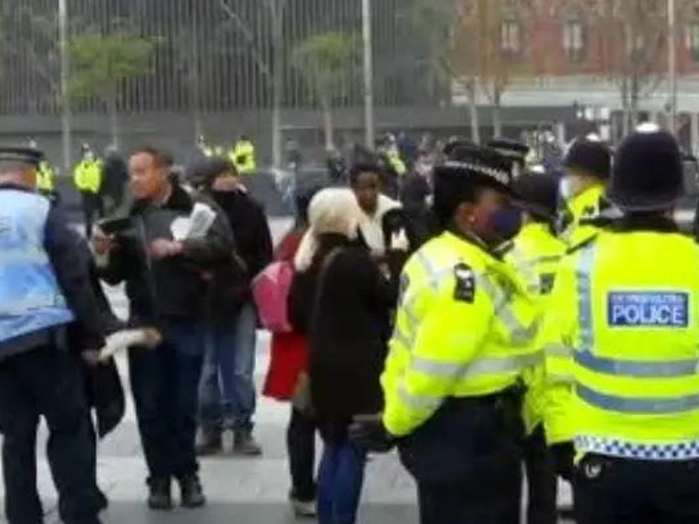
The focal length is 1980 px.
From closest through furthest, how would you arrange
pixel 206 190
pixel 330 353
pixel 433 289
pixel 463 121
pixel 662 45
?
pixel 433 289
pixel 330 353
pixel 206 190
pixel 463 121
pixel 662 45

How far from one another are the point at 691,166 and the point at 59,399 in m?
16.8

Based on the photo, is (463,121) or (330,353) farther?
(463,121)

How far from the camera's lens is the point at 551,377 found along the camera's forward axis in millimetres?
6053

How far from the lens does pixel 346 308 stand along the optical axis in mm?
8522

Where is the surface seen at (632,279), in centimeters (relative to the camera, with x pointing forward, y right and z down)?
(553, 79, 5)

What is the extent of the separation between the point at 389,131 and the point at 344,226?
52065 millimetres

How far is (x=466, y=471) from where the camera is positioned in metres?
6.17

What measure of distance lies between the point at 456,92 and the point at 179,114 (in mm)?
12651

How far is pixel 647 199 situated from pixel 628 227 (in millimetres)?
100

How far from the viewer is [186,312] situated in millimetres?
10510

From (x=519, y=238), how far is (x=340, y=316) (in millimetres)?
1101

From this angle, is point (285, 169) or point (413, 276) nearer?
point (413, 276)

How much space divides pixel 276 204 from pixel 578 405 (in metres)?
42.1

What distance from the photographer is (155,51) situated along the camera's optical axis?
63.4 m

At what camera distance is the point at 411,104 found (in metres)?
65.6

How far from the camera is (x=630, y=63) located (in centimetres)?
6750

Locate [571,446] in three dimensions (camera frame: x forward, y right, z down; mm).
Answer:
(6038, 677, 565)

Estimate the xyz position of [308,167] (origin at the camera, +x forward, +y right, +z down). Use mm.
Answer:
(50085, -1026, -2367)

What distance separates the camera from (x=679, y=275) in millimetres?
5525

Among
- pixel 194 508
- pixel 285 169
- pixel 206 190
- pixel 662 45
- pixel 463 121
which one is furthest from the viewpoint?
pixel 662 45

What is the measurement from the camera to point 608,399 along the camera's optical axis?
557cm

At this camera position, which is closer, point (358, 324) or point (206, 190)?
point (358, 324)
